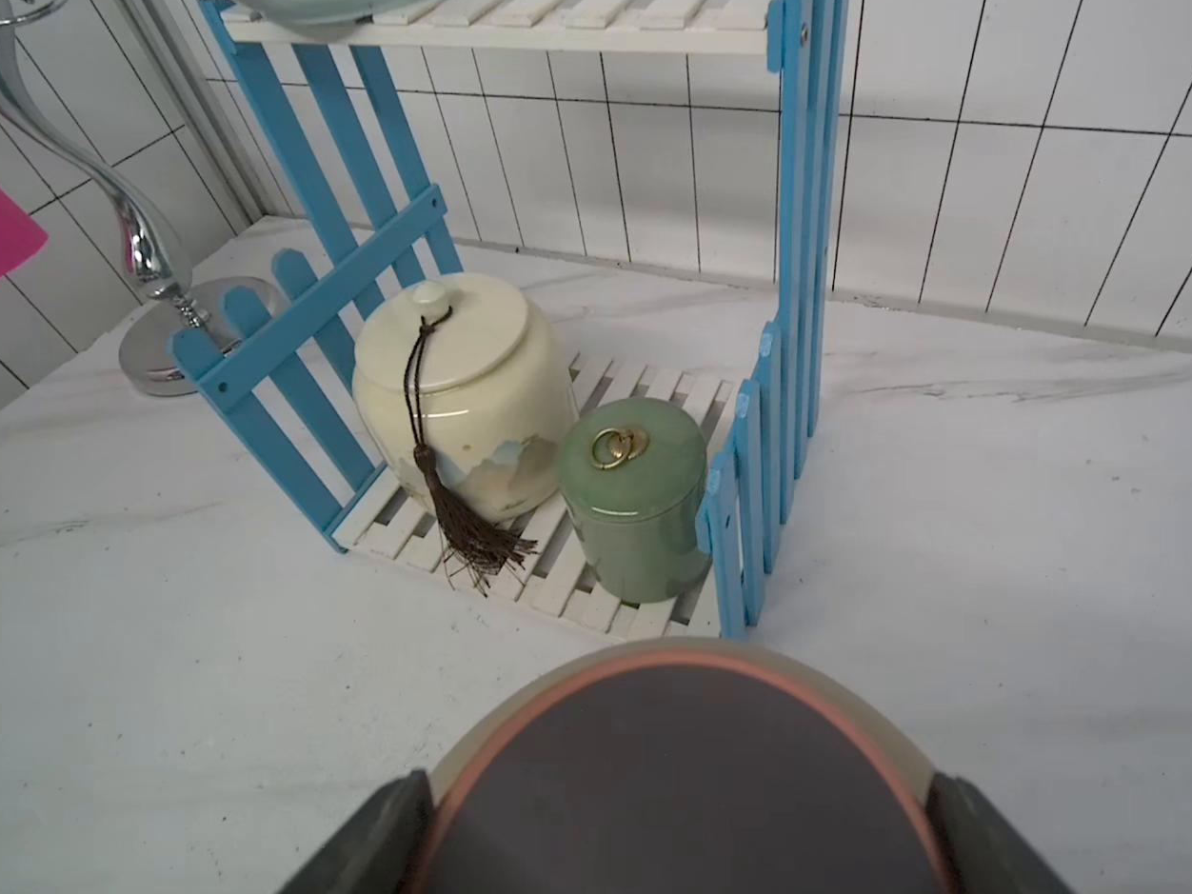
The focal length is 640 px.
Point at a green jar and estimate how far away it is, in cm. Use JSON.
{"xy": [629, 458], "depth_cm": 32.7}
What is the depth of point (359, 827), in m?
0.081
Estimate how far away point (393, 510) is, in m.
0.466
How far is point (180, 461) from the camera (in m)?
0.532
